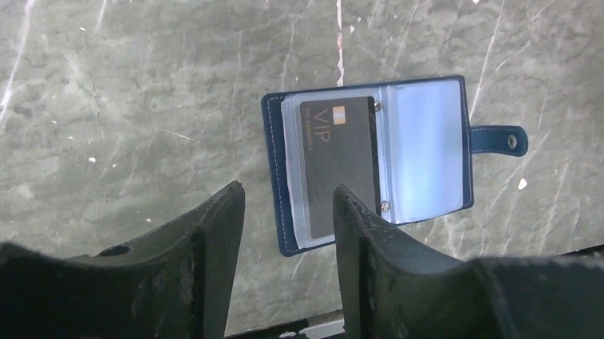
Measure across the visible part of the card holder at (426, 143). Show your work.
Real span ≈ 9.9 cm
Opposite edges: (389, 82), (406, 222)
Span in pixels = √((406 − 389)² + (222 − 82)²) = 141 px
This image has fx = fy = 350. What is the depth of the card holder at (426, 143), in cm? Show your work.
Depth = focal length × real span / span in pixels = 350 × 9.9 / 141 = 24.6 cm
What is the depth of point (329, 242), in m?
0.224
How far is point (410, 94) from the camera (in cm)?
23.6
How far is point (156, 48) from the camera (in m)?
0.190
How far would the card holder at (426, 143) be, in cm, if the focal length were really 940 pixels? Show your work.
Depth = focal length × real span / span in pixels = 940 × 9.9 / 141 = 66.0 cm
